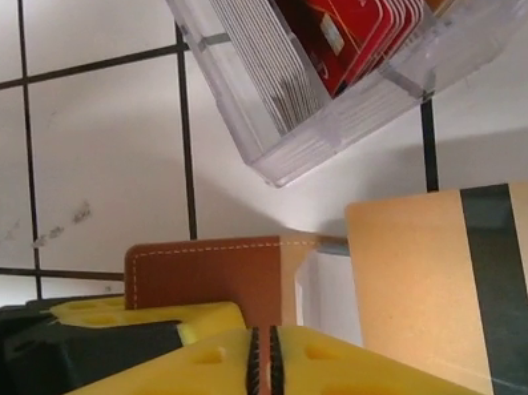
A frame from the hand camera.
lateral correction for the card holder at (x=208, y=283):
Left
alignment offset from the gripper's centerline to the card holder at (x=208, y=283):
1.8 centimetres left, 4.7 centimetres down
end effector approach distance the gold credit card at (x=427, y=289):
5.1 centimetres
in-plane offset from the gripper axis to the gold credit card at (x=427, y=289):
4.8 centimetres right, 2.8 centimetres down
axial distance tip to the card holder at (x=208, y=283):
7.6 centimetres
